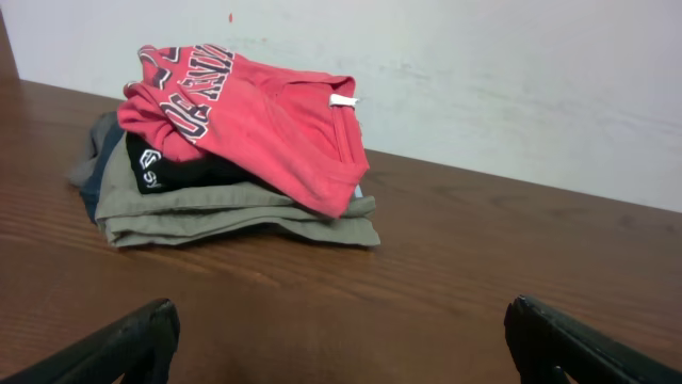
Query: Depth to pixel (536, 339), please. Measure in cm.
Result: approximately 8.2 cm
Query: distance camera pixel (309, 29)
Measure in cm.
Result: approximately 51.6 cm
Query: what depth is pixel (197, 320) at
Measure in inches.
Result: approximately 10.5 in
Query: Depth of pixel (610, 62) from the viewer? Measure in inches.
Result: approximately 20.6 in
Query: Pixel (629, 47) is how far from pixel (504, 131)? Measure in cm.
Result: approximately 20.5 cm
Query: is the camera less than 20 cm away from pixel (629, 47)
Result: no
